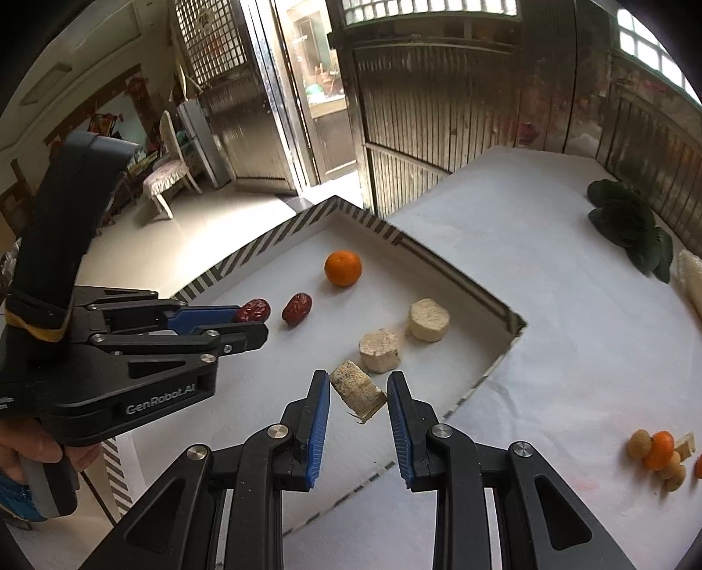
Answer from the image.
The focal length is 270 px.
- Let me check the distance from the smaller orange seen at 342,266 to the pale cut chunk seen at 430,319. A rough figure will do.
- 8 centimetres.
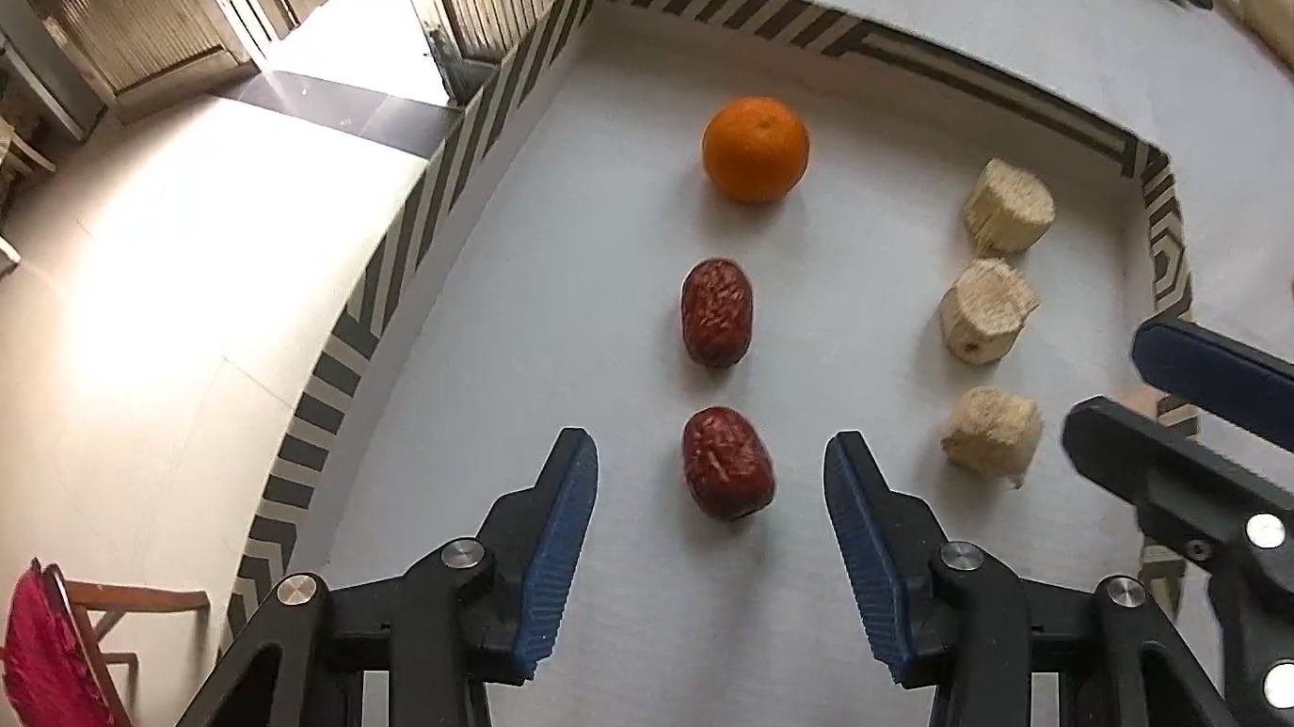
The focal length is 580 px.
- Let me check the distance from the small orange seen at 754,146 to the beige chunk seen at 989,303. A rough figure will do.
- 8 centimetres.
